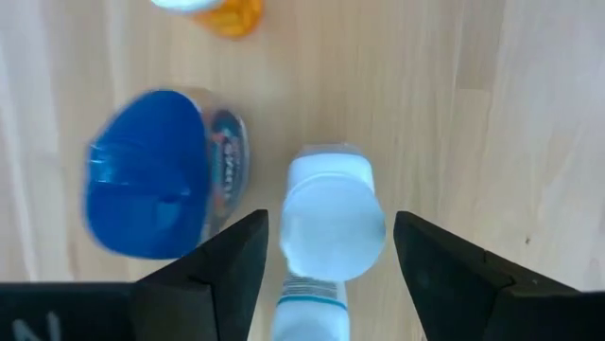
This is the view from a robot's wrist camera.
Q: is the gripper right of the blue bottle located at (151,197)
A) No B) Yes
A: B
